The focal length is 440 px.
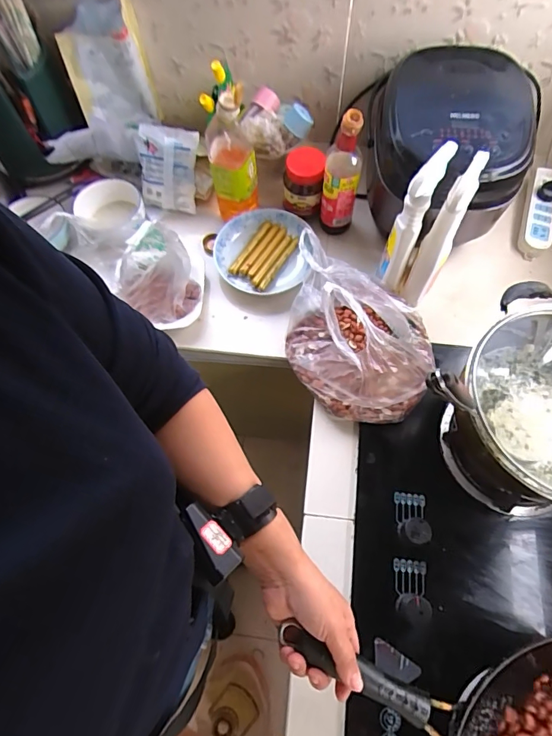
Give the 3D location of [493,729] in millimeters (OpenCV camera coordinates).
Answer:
(248, 412, 501)

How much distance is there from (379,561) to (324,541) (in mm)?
84

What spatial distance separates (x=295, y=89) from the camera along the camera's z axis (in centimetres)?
88.1

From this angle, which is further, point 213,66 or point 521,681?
point 213,66

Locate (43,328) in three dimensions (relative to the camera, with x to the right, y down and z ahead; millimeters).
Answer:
(-123, -21, 231)

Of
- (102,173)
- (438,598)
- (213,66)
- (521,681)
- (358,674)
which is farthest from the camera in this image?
(102,173)

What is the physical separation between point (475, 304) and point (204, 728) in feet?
3.391

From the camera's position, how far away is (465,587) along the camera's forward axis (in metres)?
0.618

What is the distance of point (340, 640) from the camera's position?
398 millimetres

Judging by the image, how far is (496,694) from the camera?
509 mm

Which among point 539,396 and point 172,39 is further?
point 172,39

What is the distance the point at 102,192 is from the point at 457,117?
25.85 inches

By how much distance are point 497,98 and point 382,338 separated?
0.434 meters

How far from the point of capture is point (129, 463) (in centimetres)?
26.5

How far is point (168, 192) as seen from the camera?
0.856m

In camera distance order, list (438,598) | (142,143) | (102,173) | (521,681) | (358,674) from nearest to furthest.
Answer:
(358,674)
(521,681)
(438,598)
(142,143)
(102,173)

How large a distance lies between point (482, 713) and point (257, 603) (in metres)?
0.907

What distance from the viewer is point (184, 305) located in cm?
75.7

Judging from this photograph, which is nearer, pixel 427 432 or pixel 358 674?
pixel 358 674

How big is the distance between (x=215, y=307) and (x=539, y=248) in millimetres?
617

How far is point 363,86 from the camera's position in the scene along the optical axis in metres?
0.834

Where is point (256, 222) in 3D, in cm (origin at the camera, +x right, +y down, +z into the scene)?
(-3.8, -28.4, 85.5)

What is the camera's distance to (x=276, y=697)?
1.145 meters
